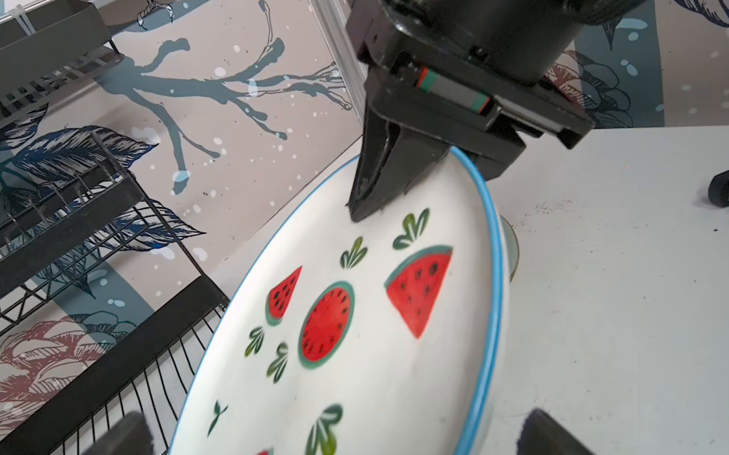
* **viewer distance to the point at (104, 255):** 0.561 m.
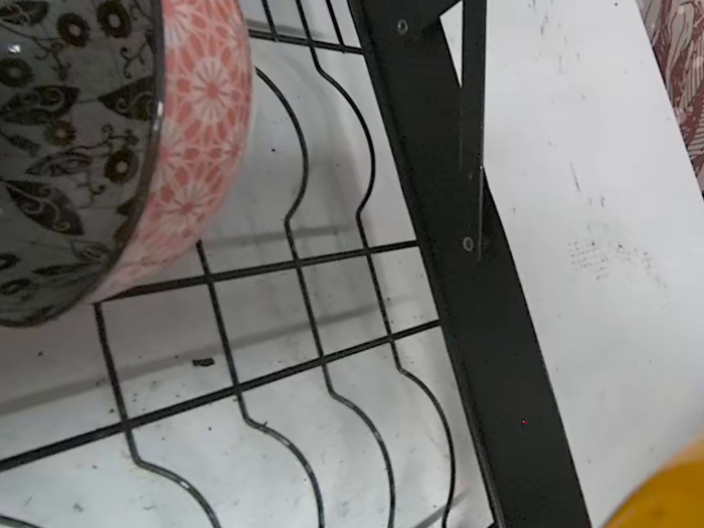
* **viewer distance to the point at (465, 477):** 0.322 m.
